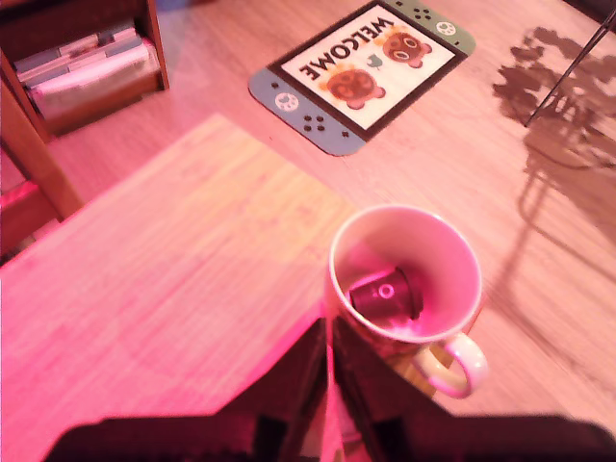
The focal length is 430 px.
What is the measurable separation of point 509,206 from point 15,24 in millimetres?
1338

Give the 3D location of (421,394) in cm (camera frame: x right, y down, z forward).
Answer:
(2.1, 3.0, 8.2)

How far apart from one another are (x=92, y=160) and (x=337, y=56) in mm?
868

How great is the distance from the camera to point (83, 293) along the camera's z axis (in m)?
0.282

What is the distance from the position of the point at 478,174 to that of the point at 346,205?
113.0 cm

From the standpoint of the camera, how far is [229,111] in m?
1.326

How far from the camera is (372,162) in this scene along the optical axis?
1.305m

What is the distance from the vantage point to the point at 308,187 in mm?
348

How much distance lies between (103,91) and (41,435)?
1133mm

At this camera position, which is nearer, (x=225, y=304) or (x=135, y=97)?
(x=225, y=304)

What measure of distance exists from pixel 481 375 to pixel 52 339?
24.8cm

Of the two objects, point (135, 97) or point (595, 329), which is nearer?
point (595, 329)

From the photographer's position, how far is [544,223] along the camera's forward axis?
1293 millimetres

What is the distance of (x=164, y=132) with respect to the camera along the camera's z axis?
1256mm

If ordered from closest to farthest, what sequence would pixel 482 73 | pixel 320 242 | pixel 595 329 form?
pixel 320 242 < pixel 595 329 < pixel 482 73

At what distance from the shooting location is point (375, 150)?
1331mm

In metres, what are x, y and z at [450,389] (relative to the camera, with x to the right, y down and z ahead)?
(0.079, 0.088, 0.246)

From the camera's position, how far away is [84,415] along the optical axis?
0.248 m

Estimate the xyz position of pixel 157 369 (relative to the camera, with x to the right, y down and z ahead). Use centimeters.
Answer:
(-9.3, 8.2, 26.5)

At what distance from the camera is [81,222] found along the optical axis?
30.7 centimetres

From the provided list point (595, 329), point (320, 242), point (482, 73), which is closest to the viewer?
point (320, 242)

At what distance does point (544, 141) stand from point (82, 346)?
1.563 metres
